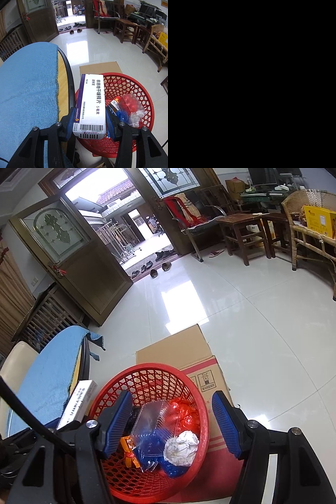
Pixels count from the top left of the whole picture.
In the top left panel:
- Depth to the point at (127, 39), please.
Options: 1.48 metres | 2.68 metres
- 1.48 metres
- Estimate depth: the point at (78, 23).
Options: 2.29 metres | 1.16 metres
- 2.29 metres
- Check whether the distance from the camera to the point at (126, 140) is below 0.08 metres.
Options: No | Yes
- Yes
